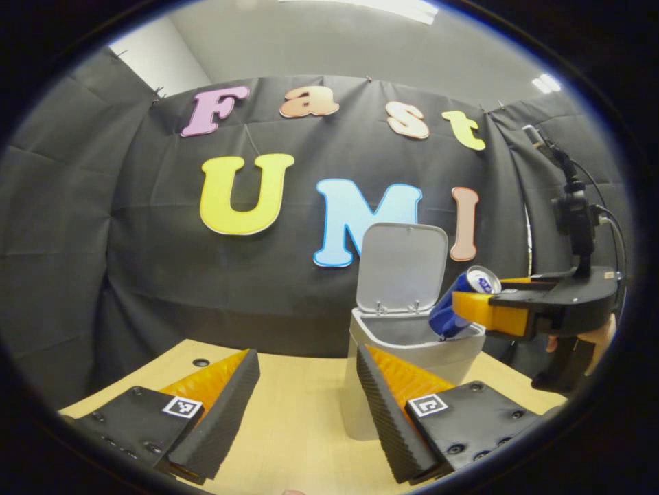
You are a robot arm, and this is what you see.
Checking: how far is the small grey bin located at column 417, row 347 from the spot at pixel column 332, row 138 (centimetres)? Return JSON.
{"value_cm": 82.1}
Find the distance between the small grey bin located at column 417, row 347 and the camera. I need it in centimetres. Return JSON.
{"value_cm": 26.4}
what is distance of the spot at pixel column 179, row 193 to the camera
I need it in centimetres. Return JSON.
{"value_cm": 71.8}
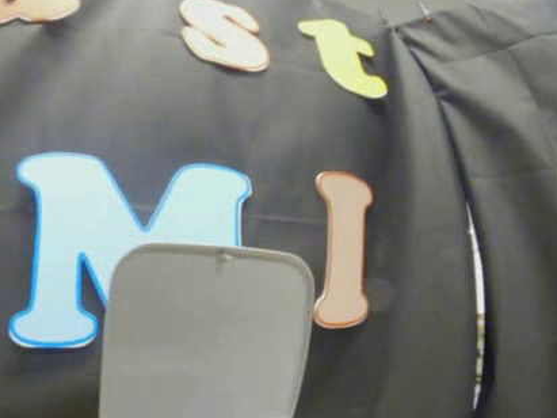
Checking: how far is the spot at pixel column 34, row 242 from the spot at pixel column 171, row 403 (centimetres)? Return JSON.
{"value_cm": 38.1}
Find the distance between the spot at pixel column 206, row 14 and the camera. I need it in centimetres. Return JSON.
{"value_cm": 95.2}
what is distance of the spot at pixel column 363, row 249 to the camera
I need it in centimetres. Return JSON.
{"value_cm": 94.7}
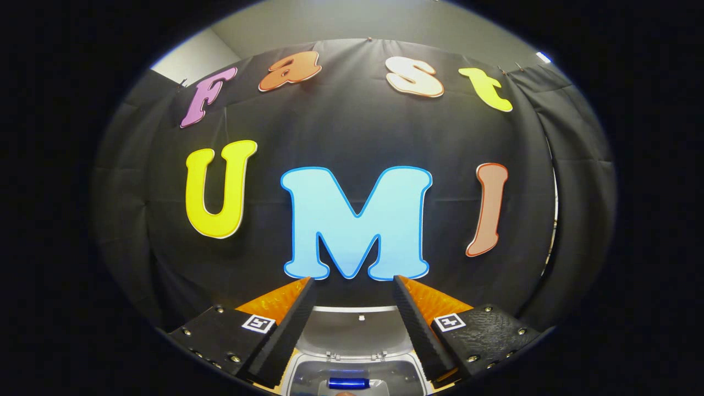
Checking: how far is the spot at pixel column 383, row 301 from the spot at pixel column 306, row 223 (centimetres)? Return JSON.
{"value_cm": 30.6}
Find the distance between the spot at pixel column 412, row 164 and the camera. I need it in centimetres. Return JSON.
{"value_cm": 36.8}
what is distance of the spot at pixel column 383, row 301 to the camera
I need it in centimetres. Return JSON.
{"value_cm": 39.5}
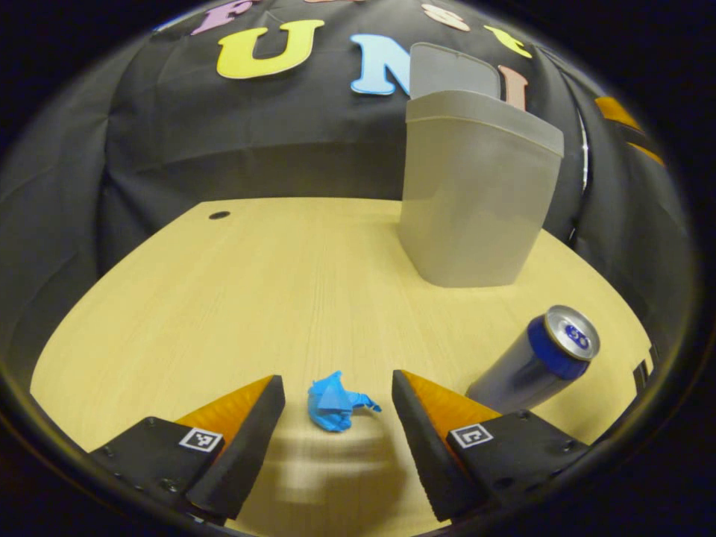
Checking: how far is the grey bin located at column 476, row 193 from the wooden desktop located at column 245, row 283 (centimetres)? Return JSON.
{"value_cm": 33.0}
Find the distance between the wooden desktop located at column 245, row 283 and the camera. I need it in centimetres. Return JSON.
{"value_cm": 30.7}
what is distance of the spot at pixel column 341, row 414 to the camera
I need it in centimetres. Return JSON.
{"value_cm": 13.3}
